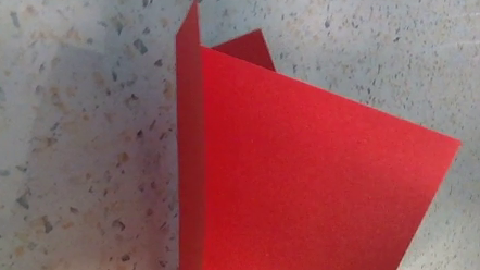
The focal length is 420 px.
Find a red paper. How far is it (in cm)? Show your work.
Location: (307, 186)
Endpoints: (179, 148), (399, 262)
Size in the image = √((399 - 179)² + (262 - 148)²) = 248 px
Physical size ≈ 6.7 cm
Distance from the camera = focal length · physical size / size in the image = 420 · 6.7 / 248 = 11.3 cm
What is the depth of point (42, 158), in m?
0.106
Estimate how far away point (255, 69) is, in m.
0.107
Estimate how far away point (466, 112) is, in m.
0.335
